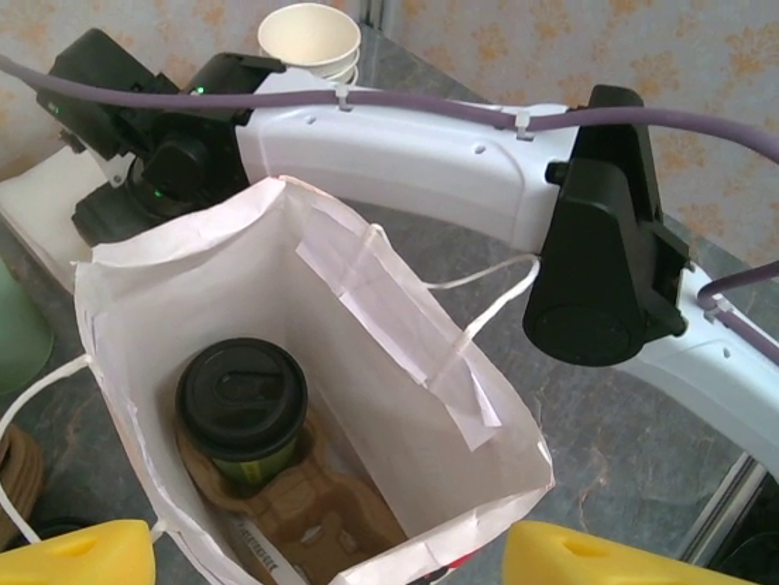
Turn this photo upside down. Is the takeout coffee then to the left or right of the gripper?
right
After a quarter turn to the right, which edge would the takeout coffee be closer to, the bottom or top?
top
